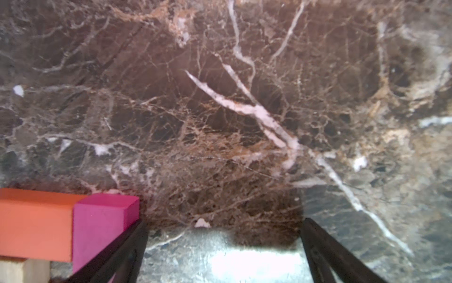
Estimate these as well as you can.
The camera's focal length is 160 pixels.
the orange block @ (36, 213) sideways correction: Left by 4 in.
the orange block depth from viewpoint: 3 in.
